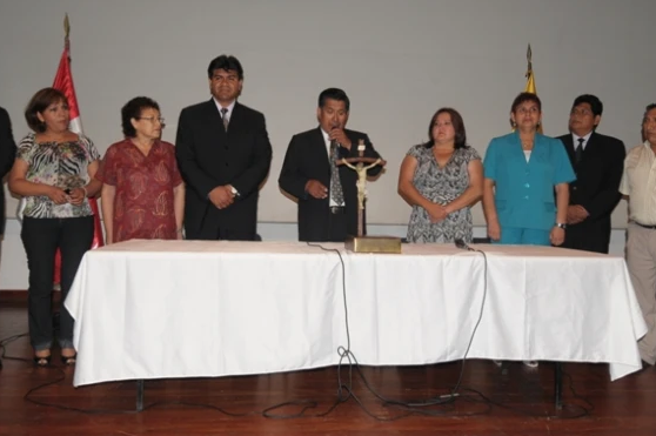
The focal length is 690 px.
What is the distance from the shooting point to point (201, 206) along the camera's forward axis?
13.0ft

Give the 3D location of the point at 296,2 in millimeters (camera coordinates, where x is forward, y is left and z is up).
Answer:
(5822, 266, 1835)

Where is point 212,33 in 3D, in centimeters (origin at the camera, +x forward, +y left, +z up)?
(575, 98, 156)

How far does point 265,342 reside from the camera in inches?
114

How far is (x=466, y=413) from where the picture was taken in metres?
3.12

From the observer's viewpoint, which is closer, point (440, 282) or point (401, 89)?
point (440, 282)

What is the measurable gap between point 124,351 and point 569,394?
2.17 m

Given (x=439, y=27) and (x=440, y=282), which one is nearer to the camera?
(x=440, y=282)

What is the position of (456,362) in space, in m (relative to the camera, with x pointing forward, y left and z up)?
(4.16, -0.77, -0.87)

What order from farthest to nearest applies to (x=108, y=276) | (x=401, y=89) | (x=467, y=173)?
(x=401, y=89), (x=467, y=173), (x=108, y=276)

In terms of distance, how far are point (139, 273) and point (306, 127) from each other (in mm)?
3254

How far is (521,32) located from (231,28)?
98.9 inches

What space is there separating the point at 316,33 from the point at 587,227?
2711mm

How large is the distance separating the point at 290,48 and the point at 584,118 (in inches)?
96.6

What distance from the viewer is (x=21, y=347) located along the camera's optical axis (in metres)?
4.34

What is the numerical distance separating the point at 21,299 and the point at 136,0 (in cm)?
277

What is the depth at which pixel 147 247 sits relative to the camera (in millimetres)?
2993

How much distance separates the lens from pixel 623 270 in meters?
3.04

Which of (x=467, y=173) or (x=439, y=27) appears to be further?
(x=439, y=27)

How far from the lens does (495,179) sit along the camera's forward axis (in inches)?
160

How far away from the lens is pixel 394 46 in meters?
5.86

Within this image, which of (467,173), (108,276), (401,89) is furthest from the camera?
(401,89)

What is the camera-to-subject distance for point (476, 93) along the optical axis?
5.95 meters
